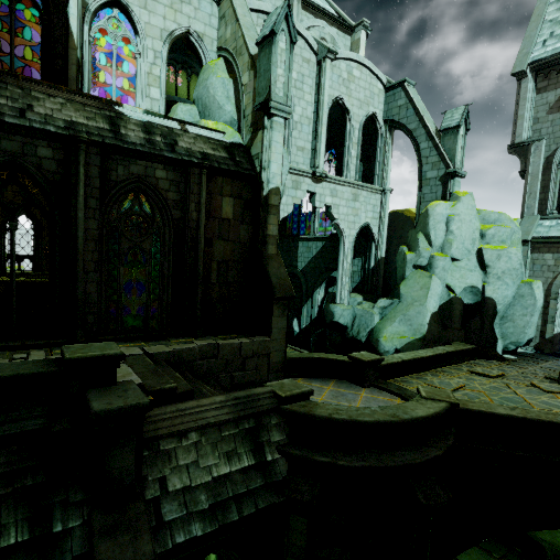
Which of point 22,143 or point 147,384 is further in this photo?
point 22,143

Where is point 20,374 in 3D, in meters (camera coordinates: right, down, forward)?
(-4.21, 1.53, 5.55)

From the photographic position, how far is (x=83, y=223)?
9.61 m

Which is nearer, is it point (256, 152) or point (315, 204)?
point (256, 152)

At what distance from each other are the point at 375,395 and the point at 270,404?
16.2ft

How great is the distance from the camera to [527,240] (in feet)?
65.9

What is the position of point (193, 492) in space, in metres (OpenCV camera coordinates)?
(-1.64, 4.03, 6.54)

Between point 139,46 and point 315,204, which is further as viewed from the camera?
point 315,204

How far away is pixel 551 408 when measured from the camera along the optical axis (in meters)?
11.3

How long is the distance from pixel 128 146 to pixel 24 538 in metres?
9.40

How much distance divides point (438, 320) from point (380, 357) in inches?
260

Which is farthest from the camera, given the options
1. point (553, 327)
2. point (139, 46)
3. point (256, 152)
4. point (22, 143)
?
point (553, 327)

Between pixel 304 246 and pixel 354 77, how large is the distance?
1231 centimetres

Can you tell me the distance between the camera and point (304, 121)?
19.2m

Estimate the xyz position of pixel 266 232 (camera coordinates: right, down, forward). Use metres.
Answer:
(-0.51, -1.71, 12.71)

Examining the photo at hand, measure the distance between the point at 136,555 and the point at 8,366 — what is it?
3.73 meters

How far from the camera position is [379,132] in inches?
901

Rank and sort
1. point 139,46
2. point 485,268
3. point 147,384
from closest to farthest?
point 147,384, point 139,46, point 485,268

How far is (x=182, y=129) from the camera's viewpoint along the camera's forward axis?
1227 centimetres

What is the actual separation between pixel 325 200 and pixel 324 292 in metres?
9.37

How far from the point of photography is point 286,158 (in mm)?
17316

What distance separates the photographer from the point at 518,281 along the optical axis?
1817 centimetres

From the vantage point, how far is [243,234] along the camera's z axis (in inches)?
509
